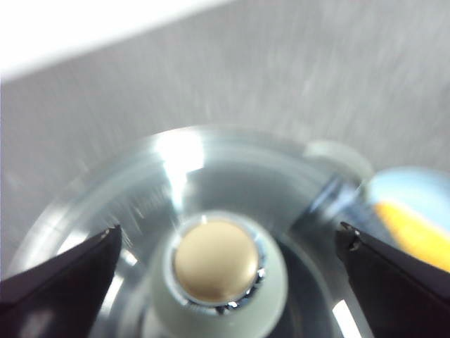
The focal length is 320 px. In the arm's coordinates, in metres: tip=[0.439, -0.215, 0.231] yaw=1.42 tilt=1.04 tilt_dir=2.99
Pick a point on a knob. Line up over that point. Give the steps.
Knob: pixel (218, 270)
Where the gripper would land: (230, 253)
Gap right in the picture ≈ -0.005 m
Gap up in the picture ≈ -0.008 m
Picture right, in the arm's axes = (cos(yaw), sin(yaw)) = (cos(1.42), sin(1.42)) = (0.150, 0.989)
Picture up, in the arm's axes = (-sin(yaw), cos(yaw)) = (-0.989, 0.150)
Move = gap right × picture right + gap up × picture up = -0.005 × (0.150, 0.989) + (-0.008) × (-0.989, 0.150) = (0.007, -0.006) m
New position = tip + move = (0.439, -0.215) + (0.007, -0.006) = (0.446, -0.221) m
Distance to move = √(0.007² + (-0.006)²) = 0.009 m
Lined up before moving (within 0.02 m)? 0.009 < 0.02, so yes
